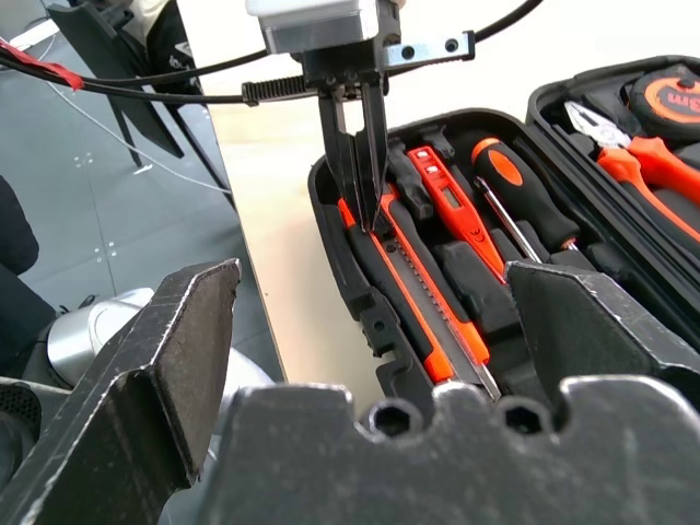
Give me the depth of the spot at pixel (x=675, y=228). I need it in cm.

21.3

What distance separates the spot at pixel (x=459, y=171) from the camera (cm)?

26.6

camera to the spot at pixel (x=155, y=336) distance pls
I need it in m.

0.063

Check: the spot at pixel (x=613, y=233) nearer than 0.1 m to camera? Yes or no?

no

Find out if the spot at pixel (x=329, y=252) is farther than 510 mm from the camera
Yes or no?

no

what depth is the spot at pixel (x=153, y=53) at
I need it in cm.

91.2

